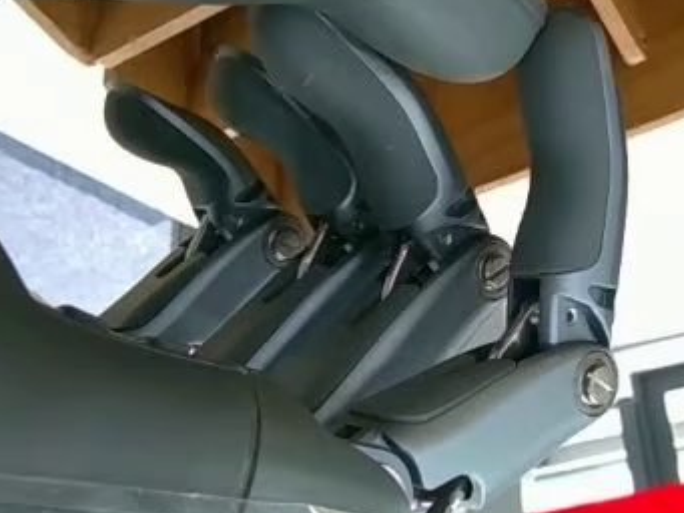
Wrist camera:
Checking point (53, 11) against point (89, 127), the one with less depth is point (53, 11).
In camera coordinates, point (574, 185) has a depth of five inches.
Measured from the camera, the closer of point (187, 81) and point (646, 403) is point (187, 81).
